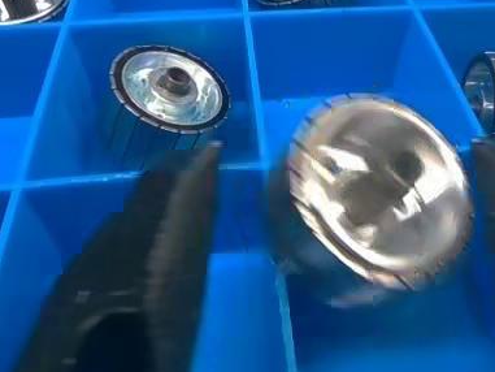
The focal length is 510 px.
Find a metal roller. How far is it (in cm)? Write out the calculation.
Location: (169, 102)
Opposite edges: (104, 121), (219, 77)
Span in pixels = sqrt((219 - 104)^2 + (121 - 77)^2) = 123 px
True span: about 3.7 cm
Distance from the camera = focal length * true span / span in pixels = 510 * 3.7 / 123 = 15.3 cm
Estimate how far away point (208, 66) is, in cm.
16.3
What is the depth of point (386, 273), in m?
0.095
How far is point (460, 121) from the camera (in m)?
0.135
